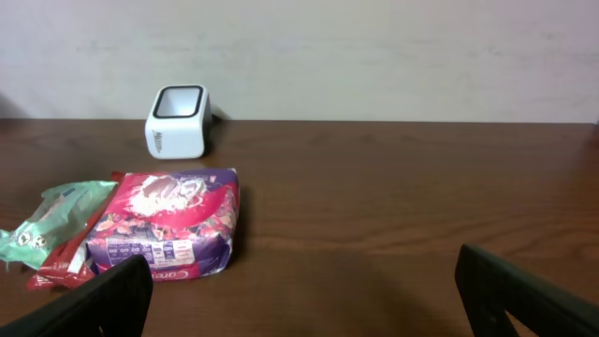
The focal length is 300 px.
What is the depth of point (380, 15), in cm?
50.4
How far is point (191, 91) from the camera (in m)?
0.504
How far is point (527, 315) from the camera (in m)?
0.066
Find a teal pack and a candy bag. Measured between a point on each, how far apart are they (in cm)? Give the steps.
Teal pack: at (71, 201), depth ≈ 32.3 cm
Candy bag: at (169, 218), depth ≈ 27.5 cm
Offset in the image plane ≈ 12.7 cm
Depth offset = 32.3 - 27.5 = 4.8 cm
Straight-line distance = √(offset in the image plane² + depth offset²) = √(12.7² + 4.8²) = 13.6 cm
